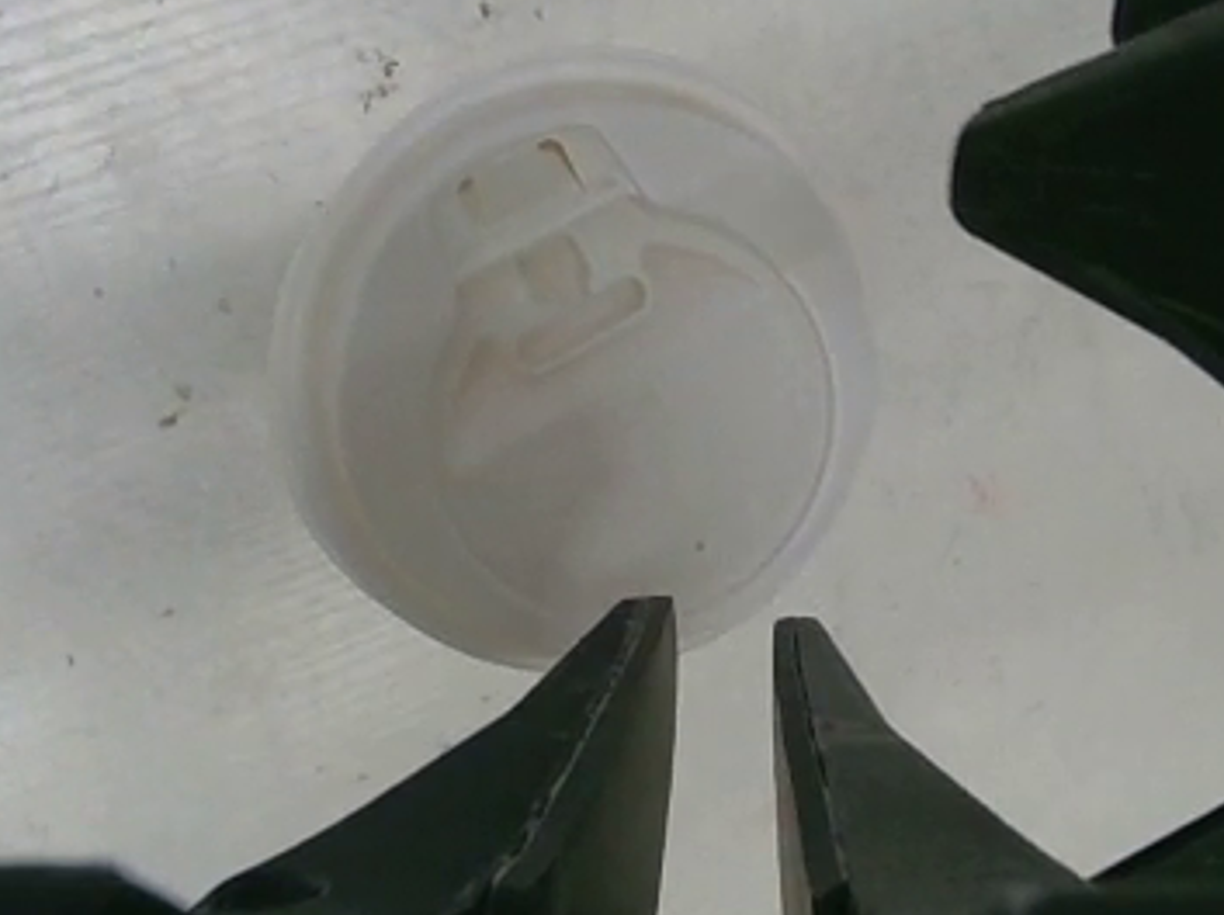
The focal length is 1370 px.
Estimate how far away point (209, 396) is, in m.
0.280
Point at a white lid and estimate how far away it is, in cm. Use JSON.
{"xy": [577, 362], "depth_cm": 18.3}
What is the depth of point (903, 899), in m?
0.074
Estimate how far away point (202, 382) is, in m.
0.279
